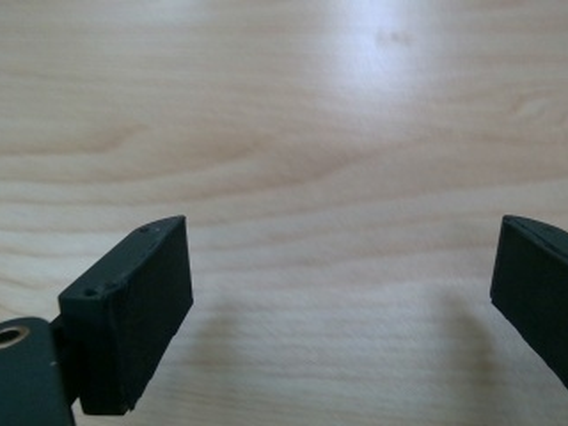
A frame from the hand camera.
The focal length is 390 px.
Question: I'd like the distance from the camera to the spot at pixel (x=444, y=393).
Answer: approx. 9.7 cm

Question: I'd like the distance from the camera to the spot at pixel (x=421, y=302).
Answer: approx. 11.0 cm

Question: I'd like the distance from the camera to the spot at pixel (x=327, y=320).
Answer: approx. 10.9 cm

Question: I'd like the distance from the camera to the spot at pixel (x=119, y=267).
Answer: approx. 7.1 cm

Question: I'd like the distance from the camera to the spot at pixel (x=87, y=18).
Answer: approx. 19.5 cm

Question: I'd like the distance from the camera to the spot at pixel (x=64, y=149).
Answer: approx. 15.1 cm

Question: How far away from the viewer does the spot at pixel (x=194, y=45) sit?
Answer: approx. 18.0 cm

